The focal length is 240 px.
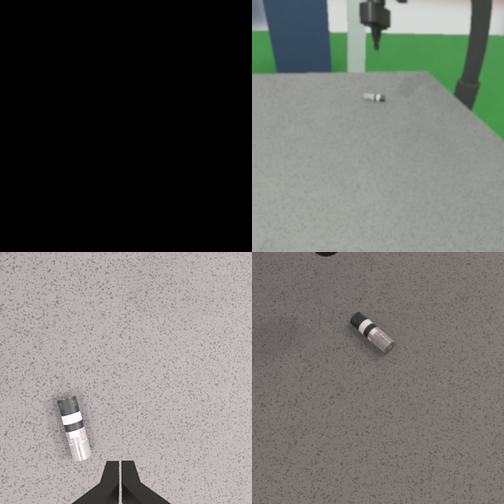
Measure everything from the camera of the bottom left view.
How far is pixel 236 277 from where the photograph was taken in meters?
0.346

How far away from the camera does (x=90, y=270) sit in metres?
0.292

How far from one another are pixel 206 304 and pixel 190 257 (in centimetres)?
6.6

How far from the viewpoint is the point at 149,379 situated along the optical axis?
1.010ft

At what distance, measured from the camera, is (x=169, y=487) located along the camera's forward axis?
31.1 cm

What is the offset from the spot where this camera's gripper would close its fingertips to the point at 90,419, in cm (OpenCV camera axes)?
(-3.9, 0.2, 16.3)

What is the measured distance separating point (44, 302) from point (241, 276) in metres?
0.276

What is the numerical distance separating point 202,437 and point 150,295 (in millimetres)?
199

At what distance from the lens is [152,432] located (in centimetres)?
30.7

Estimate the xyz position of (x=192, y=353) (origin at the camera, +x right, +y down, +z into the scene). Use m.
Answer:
(0.090, -0.033, 0.325)

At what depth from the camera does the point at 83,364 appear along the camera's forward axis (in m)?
0.287

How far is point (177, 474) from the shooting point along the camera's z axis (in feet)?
1.033

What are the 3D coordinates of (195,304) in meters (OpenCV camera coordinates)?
(0.093, -0.100, 0.327)

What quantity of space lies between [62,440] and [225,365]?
23.8 cm

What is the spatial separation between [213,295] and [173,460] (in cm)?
23.0

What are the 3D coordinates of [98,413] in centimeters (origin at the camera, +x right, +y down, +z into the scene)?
(-3.3, 4.3, 29.0)

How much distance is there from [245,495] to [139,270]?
339 millimetres

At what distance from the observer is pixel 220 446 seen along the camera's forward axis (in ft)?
1.090

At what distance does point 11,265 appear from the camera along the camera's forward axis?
0.884ft
